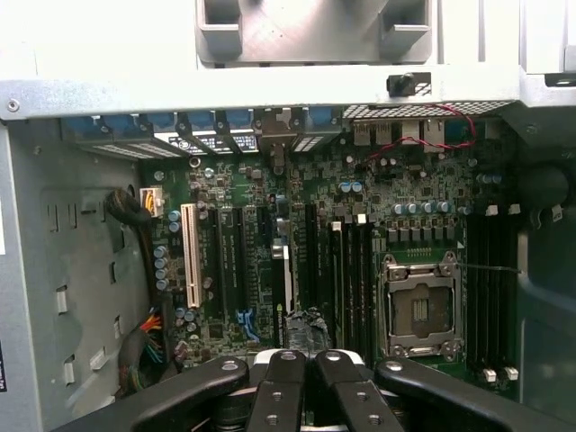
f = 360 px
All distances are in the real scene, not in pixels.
Straight-line distance, the spot at pixel <65, 157> to the spot at pixel <347, 218>: 19.8 cm.
The z-distance from the camera to the spot at pixel <65, 157> is 19.0 cm.
The photo places the spot at pixel <385, 70> at a depth of 15.1 cm.
Subtracting the depth of the spot at pixel <171, 86> from that of the spot at pixel <388, 43> gives 15.2 cm.
In the real scene, the spot at pixel <388, 43> and the spot at pixel <385, 70> are separated by 17.6 cm, point to point.
The distance of the spot at pixel <42, 244> from the spot at pixel <256, 204> is about 16.3 cm.
